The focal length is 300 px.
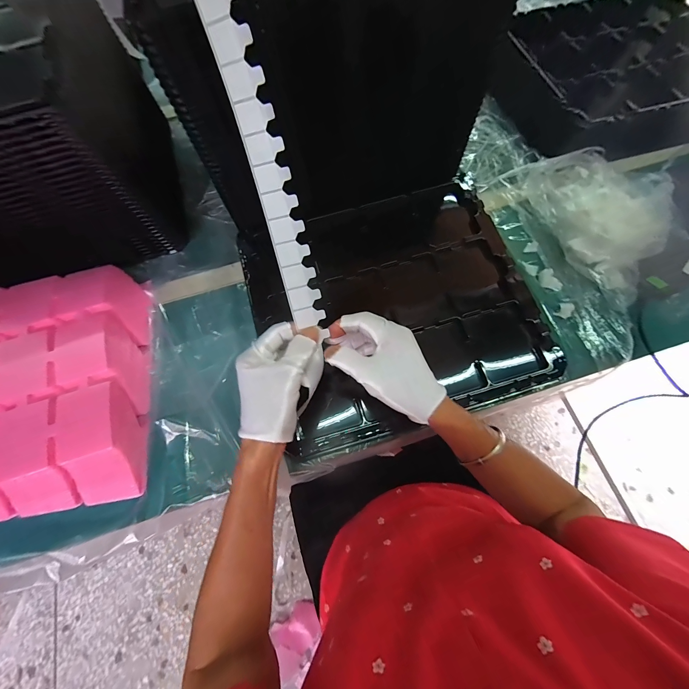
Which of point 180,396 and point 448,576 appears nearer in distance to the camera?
point 448,576

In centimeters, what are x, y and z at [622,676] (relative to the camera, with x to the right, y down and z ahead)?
(15.1, 18.0, 16.3)

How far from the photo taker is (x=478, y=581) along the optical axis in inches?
9.48

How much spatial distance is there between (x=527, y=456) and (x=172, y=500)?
428mm

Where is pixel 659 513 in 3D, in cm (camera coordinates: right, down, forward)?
(107.7, 58.0, 102.5)

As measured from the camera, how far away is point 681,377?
1193mm

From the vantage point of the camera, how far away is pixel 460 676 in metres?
0.186

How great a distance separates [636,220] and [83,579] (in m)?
1.679

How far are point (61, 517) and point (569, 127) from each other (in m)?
0.932

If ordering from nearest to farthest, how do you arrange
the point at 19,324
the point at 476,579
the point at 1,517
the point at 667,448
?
the point at 476,579, the point at 1,517, the point at 19,324, the point at 667,448

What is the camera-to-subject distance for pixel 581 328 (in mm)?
443

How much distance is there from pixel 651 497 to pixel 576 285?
3.716 ft

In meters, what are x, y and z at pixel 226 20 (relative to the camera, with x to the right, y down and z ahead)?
(-0.075, -0.205, 0.190)

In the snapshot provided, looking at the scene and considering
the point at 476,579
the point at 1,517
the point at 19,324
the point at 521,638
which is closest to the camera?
the point at 521,638

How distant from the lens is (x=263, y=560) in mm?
293

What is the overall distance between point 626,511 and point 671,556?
1130 mm

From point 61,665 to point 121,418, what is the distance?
1.149 meters

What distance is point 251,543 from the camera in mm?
278

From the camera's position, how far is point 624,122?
461 millimetres

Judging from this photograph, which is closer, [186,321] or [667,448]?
[186,321]

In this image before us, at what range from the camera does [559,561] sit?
22.8 centimetres

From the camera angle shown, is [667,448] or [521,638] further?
[667,448]

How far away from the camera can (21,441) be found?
382 mm
